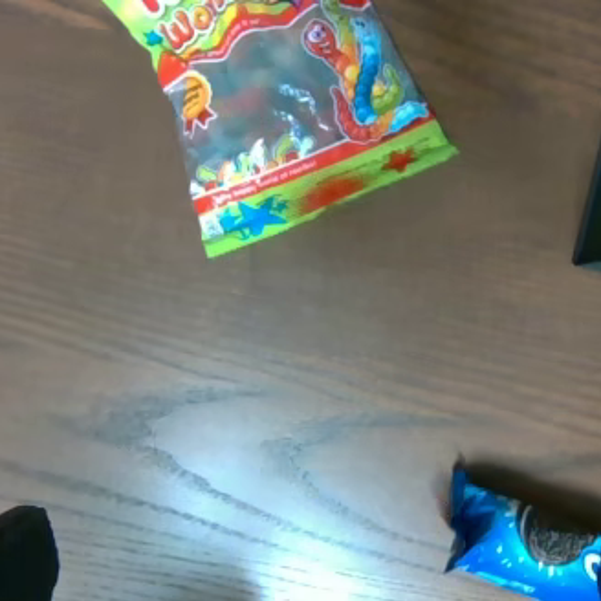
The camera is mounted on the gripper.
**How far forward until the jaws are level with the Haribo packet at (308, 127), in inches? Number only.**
9.6

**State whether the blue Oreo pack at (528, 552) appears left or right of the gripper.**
right

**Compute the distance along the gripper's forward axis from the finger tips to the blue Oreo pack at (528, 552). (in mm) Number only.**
148

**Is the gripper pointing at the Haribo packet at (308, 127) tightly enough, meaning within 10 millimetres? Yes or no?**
no

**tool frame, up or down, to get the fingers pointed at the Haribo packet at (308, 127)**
up

